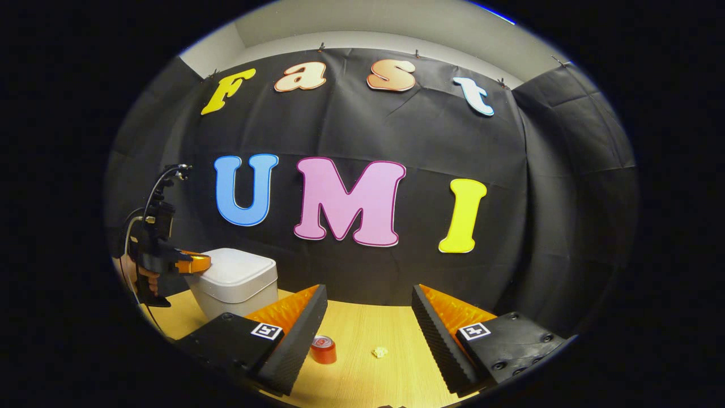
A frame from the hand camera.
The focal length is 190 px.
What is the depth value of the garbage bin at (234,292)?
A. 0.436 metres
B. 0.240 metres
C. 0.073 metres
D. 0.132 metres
B. 0.240 metres
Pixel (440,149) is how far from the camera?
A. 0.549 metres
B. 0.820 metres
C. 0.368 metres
A. 0.549 metres
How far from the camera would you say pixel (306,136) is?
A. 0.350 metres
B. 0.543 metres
B. 0.543 metres
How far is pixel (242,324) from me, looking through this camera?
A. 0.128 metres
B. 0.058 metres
B. 0.058 metres
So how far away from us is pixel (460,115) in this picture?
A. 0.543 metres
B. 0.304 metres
A. 0.543 metres
